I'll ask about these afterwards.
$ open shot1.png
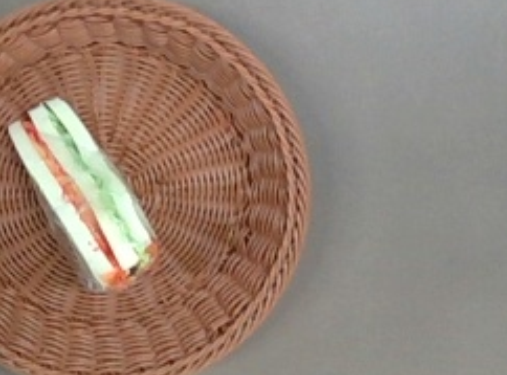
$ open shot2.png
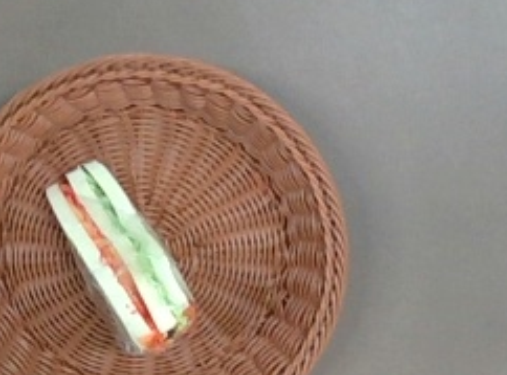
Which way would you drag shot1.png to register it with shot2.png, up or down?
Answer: down
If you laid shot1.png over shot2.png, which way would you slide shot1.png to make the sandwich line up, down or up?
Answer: down
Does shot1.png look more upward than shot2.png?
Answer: no
